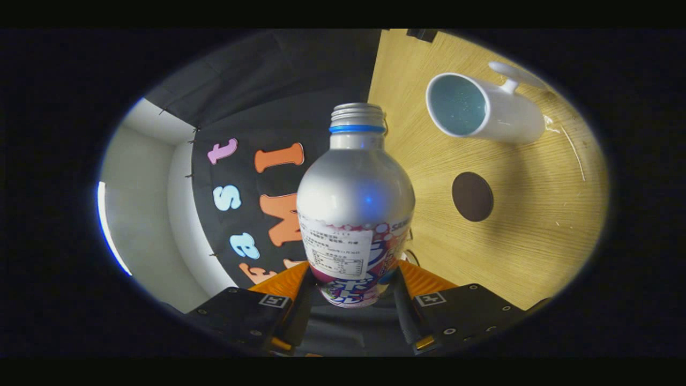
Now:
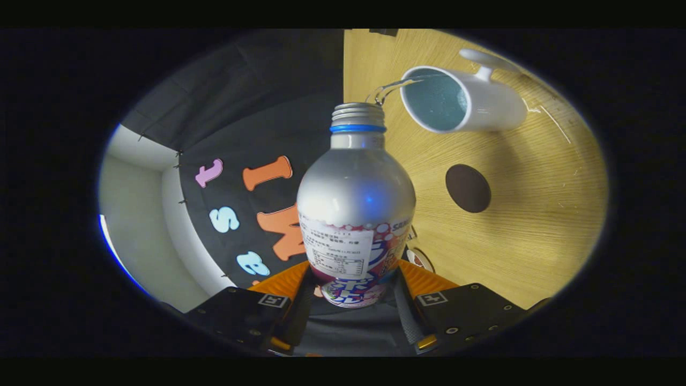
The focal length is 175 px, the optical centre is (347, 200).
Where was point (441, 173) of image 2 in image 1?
[449, 179]
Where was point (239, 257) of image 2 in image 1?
[232, 237]
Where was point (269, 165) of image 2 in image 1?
[283, 150]
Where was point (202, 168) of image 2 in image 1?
[217, 146]
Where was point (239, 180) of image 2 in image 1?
[250, 161]
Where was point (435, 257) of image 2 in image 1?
[426, 262]
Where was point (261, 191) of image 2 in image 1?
[269, 174]
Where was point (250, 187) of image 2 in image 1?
[259, 169]
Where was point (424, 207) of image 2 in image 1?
[426, 211]
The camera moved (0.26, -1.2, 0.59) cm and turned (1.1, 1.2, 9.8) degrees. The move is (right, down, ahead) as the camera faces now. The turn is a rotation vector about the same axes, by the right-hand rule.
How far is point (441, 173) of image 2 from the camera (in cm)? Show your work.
In image 1: (449, 179)
Lens distortion: too large to triangulate
Depth by eye ≈ 23.2 cm
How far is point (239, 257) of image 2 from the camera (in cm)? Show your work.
In image 1: (232, 237)
Lens distortion: too large to triangulate
Depth by eye ≈ 78.8 cm
